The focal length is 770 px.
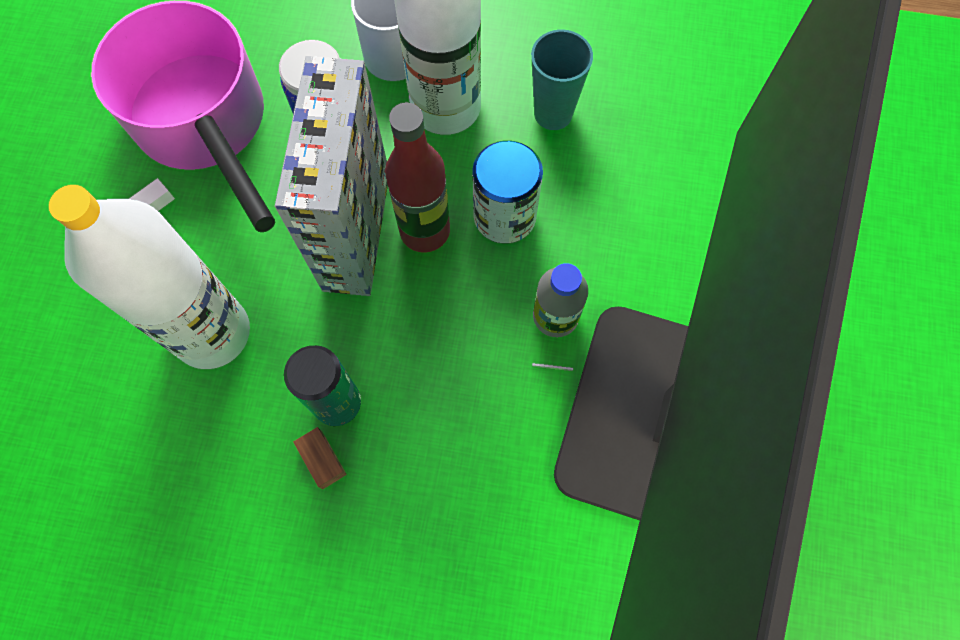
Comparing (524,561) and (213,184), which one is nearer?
(524,561)

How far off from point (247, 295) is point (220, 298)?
110 mm

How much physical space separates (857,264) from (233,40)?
77.8cm

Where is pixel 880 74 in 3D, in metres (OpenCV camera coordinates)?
(0.212, -0.130, 0.407)

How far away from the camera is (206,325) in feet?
2.48

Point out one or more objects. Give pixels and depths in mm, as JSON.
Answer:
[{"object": "can", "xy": [506, 191], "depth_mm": 796}, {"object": "bottle", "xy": [416, 182], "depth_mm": 749}]

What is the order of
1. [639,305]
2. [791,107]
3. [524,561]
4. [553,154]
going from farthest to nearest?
1. [553,154]
2. [639,305]
3. [524,561]
4. [791,107]

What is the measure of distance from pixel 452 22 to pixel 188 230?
39.5cm

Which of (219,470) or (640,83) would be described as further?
(640,83)

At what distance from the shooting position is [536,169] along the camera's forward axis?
80.4 centimetres

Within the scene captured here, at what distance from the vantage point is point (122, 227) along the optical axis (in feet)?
1.99

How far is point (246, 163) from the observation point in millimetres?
932

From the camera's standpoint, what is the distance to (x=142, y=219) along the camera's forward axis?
0.63 meters

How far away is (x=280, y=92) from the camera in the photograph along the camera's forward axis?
96.4cm

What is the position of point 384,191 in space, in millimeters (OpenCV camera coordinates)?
(-112, -151, 903)

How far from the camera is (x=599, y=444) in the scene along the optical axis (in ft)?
2.66

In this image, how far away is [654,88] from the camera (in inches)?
37.96

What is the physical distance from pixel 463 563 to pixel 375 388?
0.680ft
